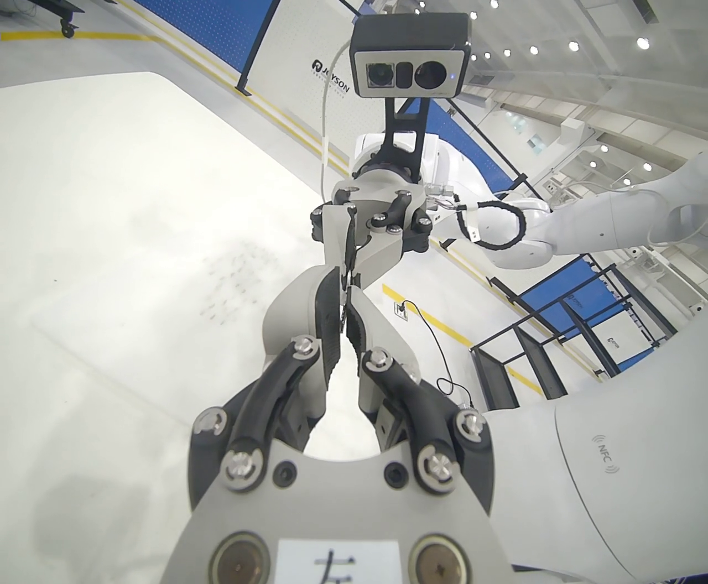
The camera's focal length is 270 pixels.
[INFO] the surface at x=331, y=39 distance from viewpoint: 2.15 m
[INFO] the surface at x=619, y=129-the surface at x=318, y=282 closer to camera: the surface at x=318, y=282
[INFO] the surface at x=409, y=510 depth (from camera): 0.05 m
